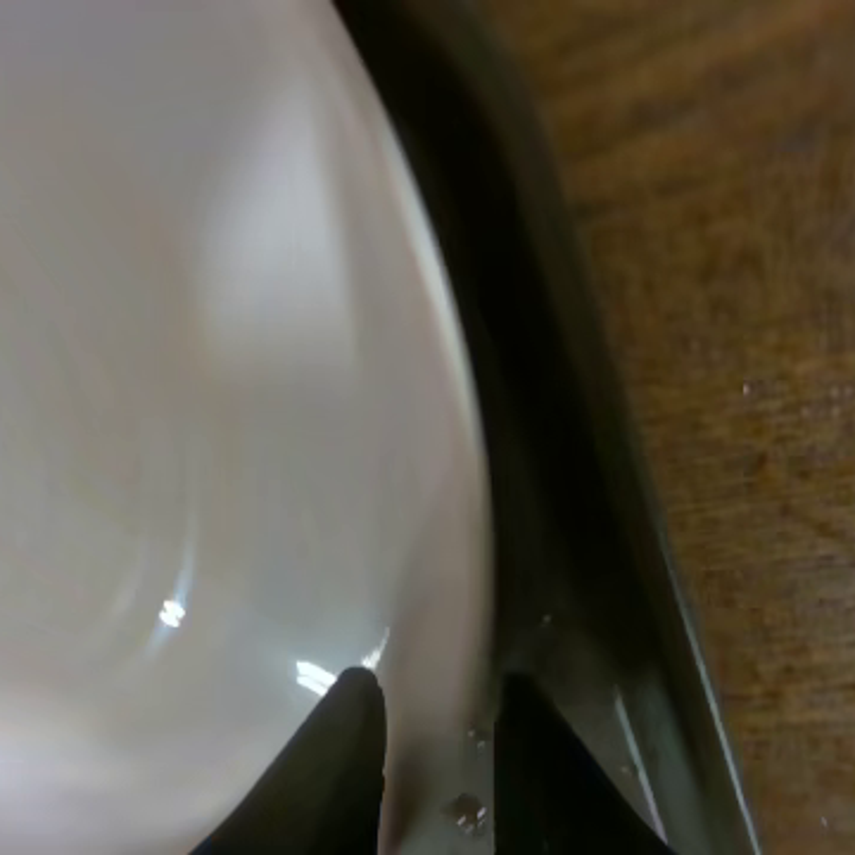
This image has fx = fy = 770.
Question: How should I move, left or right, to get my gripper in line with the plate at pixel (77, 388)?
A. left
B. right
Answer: A. left

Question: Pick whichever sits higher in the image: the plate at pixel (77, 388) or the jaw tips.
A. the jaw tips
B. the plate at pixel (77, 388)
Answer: B. the plate at pixel (77, 388)

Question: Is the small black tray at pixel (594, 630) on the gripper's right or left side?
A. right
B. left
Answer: A. right

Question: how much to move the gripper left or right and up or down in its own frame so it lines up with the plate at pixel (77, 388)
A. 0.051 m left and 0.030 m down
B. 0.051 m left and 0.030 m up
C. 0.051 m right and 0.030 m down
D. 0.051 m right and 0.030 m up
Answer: B. 0.051 m left and 0.030 m up

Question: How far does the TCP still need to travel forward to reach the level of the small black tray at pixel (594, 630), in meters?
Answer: 0.007 m

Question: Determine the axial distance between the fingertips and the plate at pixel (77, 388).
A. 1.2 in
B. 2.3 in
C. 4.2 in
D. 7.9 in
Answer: A. 1.2 in

